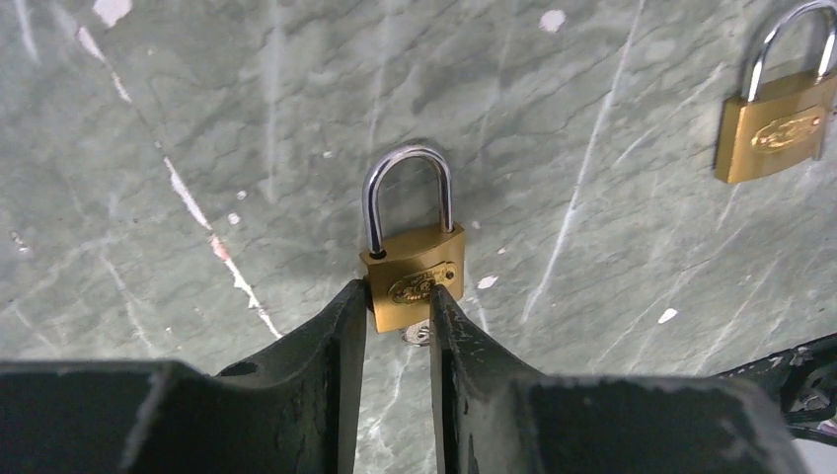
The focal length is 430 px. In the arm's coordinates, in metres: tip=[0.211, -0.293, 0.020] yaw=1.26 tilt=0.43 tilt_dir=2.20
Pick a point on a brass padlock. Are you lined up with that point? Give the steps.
Brass padlock: at (414, 261)
Spot straight below the gripper: (400, 289)
Offset right in the image ≈ 0.004 m
Offset up in the image ≈ 0.013 m
Image right, in the arm's axes = (cos(yaw), sin(yaw)) = (cos(1.26), sin(1.26)) = (0.306, 0.952)
Image up, in the arm's axes = (-sin(yaw), cos(yaw)) = (-0.952, 0.306)
Move = offset right × image right + offset up × image up = 0.004 × (0.306, 0.952) + 0.013 × (-0.952, 0.306) = (-0.011, 0.008) m
New position = tip + move = (0.211, -0.293) + (-0.011, 0.008) = (0.200, -0.285) m
Length of the move = √((-0.011)² + 0.008²) = 0.014 m
Lined up (within 0.02 m)? 0.014 < 0.02, so yes
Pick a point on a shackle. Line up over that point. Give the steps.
Shackle: at (414, 148)
Spot straight below the gripper: (400, 289)
Offset right in the image ≈ 0.007 m
Offset up in the image ≈ 0.048 m
Image right, in the arm's axes = (cos(yaw), sin(yaw)) = (cos(1.26), sin(1.26)) = (0.306, 0.952)
Image up, in the arm's axes = (-sin(yaw), cos(yaw)) = (-0.952, 0.306)
Move = offset right × image right + offset up × image up = 0.007 × (0.306, 0.952) + 0.048 × (-0.952, 0.306) = (-0.044, 0.021) m
New position = tip + move = (0.211, -0.293) + (-0.044, 0.021) = (0.167, -0.272) m
Length of the move = √((-0.044)² + 0.021²) = 0.049 m
Already lined up (within 0.02 m)? 0.049 ≥ 0.02, so no
